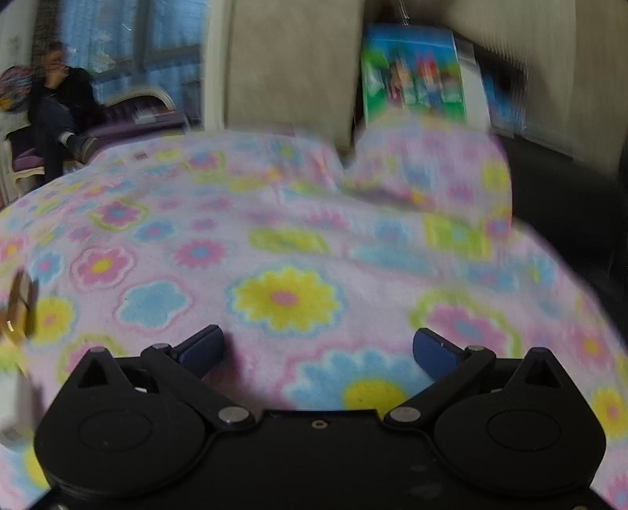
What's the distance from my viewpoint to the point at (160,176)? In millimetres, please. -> 362 mm.
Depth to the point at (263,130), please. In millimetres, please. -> 711 mm.
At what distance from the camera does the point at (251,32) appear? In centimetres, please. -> 57 cm.
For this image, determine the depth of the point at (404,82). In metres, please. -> 0.60 m.
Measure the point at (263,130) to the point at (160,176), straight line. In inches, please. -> 17 in.
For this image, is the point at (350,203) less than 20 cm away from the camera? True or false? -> False.
